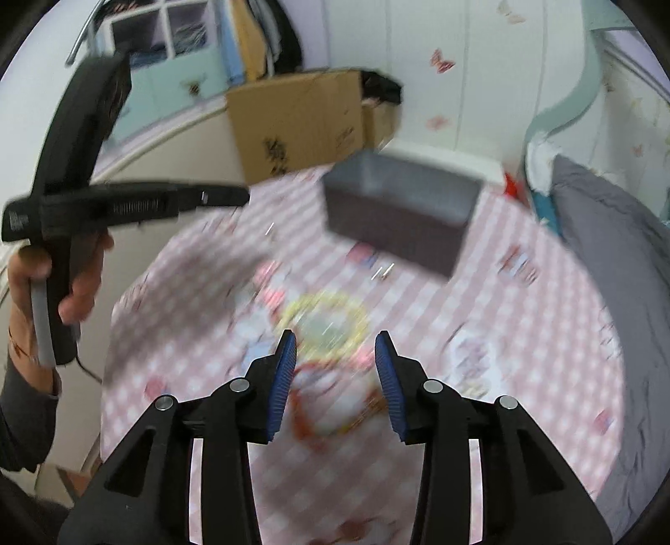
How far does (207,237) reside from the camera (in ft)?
0.978

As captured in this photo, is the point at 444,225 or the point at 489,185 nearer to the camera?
the point at 444,225

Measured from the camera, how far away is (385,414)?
6.04 inches

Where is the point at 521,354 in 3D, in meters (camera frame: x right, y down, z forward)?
(0.153, 0.067, 0.165)

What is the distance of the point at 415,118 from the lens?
1170 mm

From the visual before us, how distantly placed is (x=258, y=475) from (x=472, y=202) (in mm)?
265

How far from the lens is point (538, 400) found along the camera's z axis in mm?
136

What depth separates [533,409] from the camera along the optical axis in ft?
0.435

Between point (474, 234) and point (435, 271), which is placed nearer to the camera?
point (435, 271)

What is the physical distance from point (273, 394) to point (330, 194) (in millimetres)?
195

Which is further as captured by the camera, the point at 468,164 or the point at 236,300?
the point at 468,164

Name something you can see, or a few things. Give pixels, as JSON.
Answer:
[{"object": "yellow bead bracelet", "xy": [323, 323]}]

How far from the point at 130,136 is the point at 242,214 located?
2.561 feet

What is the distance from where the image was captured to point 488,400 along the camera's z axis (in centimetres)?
14.7

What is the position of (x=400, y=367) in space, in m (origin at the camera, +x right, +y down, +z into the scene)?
(0.025, 0.035, 0.091)

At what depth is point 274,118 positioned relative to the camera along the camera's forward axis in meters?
0.774

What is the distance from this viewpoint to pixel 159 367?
0.597ft

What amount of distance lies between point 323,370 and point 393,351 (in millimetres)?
92
